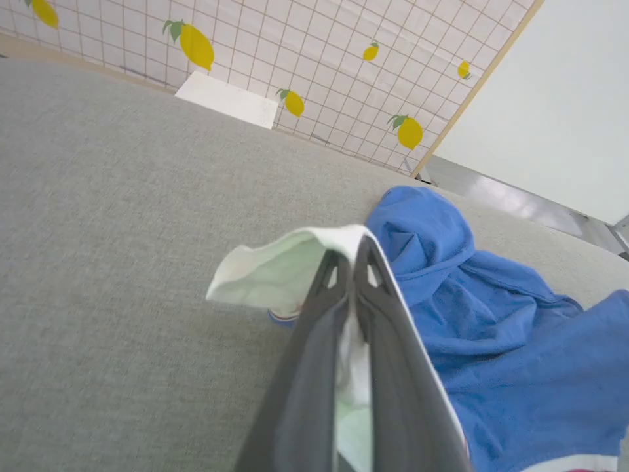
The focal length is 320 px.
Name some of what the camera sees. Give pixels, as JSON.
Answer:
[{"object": "sleeve", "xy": [269, 268]}]

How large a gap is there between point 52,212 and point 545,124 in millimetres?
1313

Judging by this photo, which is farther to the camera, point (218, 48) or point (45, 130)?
point (218, 48)

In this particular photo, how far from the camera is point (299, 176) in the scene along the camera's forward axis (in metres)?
0.332

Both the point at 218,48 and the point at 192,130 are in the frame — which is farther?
the point at 218,48

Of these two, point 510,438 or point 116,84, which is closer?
point 510,438

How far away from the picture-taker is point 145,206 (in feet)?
0.808

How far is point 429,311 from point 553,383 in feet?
0.331

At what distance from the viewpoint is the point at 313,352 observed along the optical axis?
67 millimetres

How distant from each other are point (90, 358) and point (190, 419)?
0.206 feet

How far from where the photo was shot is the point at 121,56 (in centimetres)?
76.7

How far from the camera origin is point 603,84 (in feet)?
2.955

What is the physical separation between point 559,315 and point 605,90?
3.613ft

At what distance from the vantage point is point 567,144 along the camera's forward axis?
42.11 inches

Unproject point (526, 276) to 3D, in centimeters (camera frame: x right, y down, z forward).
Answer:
(20.8, 4.0, 29.6)

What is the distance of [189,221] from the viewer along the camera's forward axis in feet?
0.817

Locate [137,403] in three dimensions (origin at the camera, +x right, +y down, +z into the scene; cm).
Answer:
(-9.2, 8.8, 17.4)

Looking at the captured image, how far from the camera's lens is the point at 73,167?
24.8 cm
